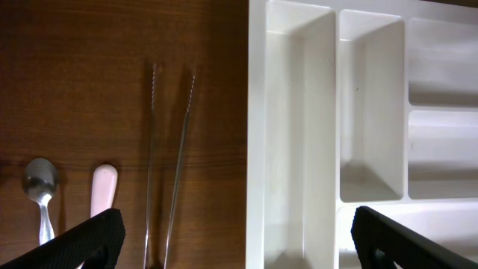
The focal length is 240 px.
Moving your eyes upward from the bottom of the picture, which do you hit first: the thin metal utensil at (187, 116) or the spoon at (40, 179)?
The spoon.

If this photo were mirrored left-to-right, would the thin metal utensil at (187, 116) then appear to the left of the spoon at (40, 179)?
Yes.

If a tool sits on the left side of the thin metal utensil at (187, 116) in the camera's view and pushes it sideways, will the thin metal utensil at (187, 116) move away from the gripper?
No.

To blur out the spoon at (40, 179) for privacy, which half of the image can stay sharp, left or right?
Right.

